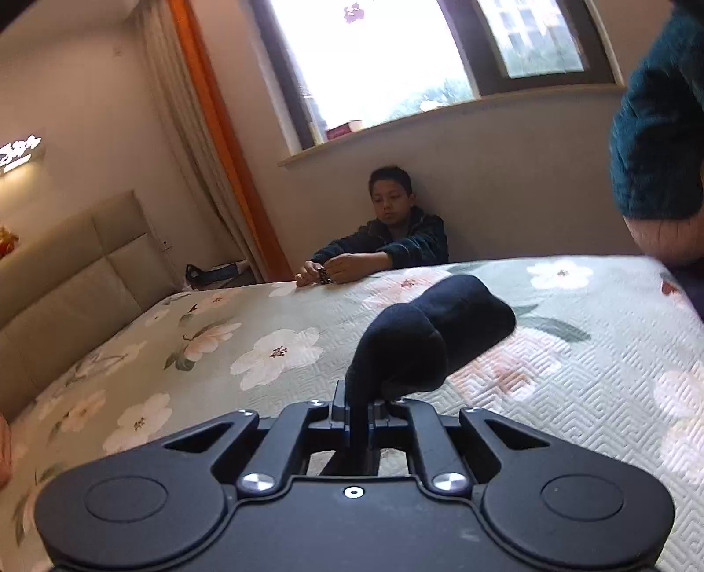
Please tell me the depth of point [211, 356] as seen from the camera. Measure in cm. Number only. 68.2
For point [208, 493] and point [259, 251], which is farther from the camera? point [259, 251]
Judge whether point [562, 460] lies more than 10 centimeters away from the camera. No.
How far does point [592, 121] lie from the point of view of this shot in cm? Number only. 78.8
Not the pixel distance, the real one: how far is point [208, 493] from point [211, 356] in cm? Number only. 70.5
